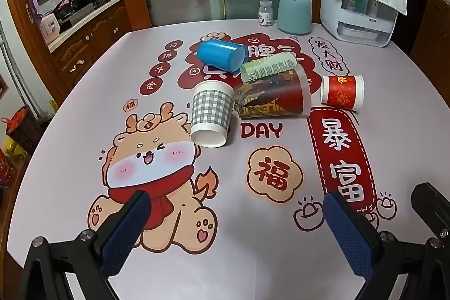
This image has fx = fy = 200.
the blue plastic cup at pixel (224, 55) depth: 40 cm.
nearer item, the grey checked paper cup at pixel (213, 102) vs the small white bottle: The grey checked paper cup.
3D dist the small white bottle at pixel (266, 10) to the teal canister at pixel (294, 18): 11 cm.
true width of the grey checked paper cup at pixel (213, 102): 6 cm.
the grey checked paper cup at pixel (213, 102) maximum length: 10 cm.
